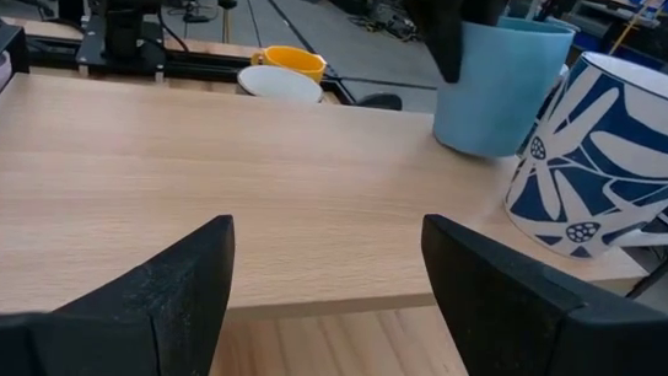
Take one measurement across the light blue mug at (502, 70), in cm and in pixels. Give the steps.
Physical size ≈ 10.8 cm
Endpoints: (472, 154), (522, 19)
Apparent size = √((522 - 472)² + (154 - 19)²) = 144 px
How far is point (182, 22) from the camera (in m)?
3.052
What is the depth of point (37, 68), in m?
0.571
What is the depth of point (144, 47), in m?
0.633
